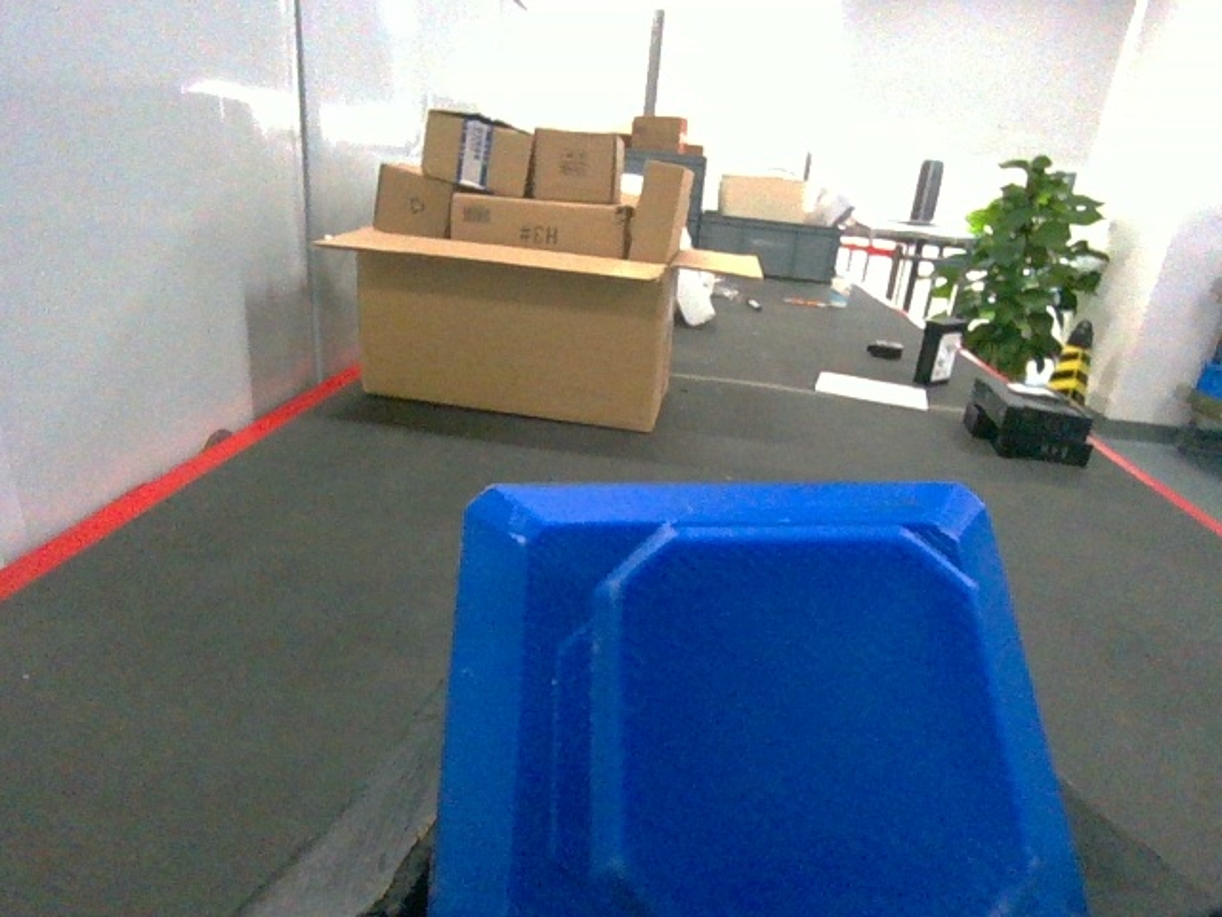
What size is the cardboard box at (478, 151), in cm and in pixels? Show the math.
Real span: about 15.2 cm
Edge pixels: (424, 140), (528, 163)
Span in pixels = sqrt((528 - 424)^2 + (163 - 140)^2) = 107 px
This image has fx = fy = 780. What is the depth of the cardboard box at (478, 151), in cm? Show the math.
Depth = focal length * real span / span in pixels = 780 * 15.2 / 107 = 110.8 cm
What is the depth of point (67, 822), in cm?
44.7
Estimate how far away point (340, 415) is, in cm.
112.5
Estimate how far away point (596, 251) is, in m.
1.102
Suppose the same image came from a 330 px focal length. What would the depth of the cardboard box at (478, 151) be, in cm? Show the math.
Depth = focal length * real span / span in pixels = 330 * 15.2 / 107 = 46.9 cm
